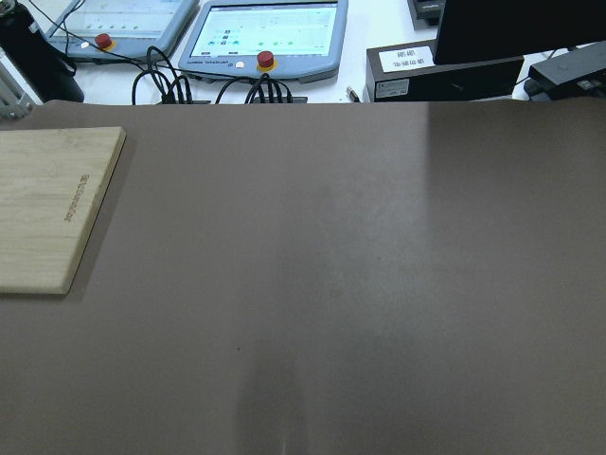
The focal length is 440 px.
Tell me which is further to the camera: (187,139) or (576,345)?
(187,139)

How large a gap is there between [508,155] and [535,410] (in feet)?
0.937

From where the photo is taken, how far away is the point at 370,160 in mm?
541

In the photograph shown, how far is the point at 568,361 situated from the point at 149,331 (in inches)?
15.95

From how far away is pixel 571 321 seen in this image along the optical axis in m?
0.413

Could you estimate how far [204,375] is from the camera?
424mm

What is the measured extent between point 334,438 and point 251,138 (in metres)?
0.374

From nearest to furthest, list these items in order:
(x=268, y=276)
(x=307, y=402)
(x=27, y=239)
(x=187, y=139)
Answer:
(x=307, y=402), (x=268, y=276), (x=27, y=239), (x=187, y=139)

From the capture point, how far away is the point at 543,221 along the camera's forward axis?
0.471 m

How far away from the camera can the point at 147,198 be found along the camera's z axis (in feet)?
1.800

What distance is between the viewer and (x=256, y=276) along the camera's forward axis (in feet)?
1.557

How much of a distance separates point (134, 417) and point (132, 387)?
29 mm

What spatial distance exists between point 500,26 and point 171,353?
53.6 centimetres

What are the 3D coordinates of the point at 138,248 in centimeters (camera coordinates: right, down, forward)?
(-19.3, 2.6, 51.0)

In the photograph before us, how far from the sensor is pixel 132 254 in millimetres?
507

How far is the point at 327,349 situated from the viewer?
1.393 ft

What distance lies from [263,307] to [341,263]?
0.095 meters

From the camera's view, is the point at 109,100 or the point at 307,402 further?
the point at 109,100

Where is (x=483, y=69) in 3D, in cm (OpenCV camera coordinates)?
(27.2, -23.7, 66.4)

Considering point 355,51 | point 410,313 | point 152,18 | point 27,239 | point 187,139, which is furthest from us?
point 152,18

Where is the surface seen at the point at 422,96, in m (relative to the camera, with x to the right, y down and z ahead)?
(0.188, -0.206, 0.694)

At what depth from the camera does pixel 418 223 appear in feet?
1.598

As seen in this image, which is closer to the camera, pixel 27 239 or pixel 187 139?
pixel 27 239
